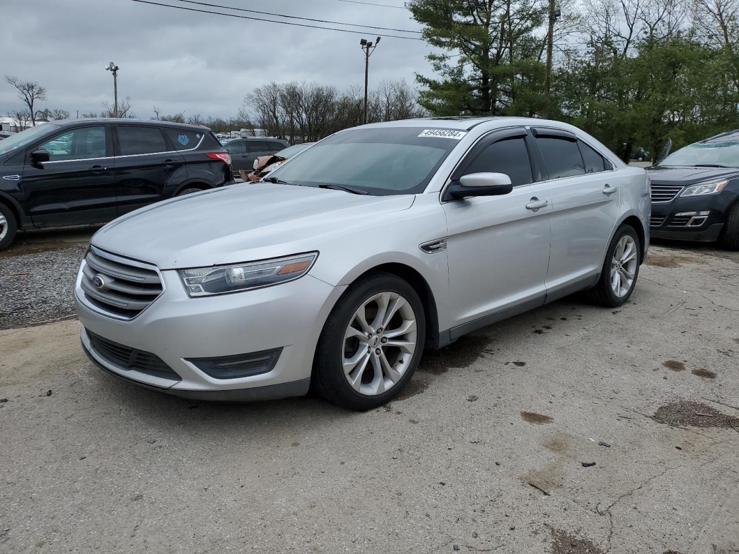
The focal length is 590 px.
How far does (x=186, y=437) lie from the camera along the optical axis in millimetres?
2961

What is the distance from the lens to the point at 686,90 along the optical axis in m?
23.3

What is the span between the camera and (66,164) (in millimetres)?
7855

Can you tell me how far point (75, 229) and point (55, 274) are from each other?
12.1 ft

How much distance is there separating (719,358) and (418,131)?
2.63 meters

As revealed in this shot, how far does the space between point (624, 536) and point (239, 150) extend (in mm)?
19669

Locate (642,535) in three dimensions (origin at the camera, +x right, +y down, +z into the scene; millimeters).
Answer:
(1046, 991, 2275)

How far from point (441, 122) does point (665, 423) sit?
8.16ft

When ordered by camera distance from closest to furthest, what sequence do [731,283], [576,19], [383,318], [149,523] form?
[149,523]
[383,318]
[731,283]
[576,19]

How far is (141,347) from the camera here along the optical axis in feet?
9.24

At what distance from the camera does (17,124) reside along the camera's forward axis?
62656 millimetres

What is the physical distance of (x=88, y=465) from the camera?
270 cm

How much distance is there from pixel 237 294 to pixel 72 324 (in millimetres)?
2564

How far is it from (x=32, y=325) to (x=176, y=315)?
263 centimetres

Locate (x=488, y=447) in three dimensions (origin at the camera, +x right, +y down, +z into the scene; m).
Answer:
(0.58, 0.83, 2.89)

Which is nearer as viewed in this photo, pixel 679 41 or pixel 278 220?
pixel 278 220

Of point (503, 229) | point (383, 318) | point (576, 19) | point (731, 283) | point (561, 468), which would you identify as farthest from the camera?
point (576, 19)

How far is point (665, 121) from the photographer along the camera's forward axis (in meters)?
25.1

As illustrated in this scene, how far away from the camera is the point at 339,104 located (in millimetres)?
43031

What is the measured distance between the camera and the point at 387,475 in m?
2.65

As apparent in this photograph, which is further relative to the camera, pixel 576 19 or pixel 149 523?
pixel 576 19

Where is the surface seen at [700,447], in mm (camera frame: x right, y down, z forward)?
(1639, 845, 2943)
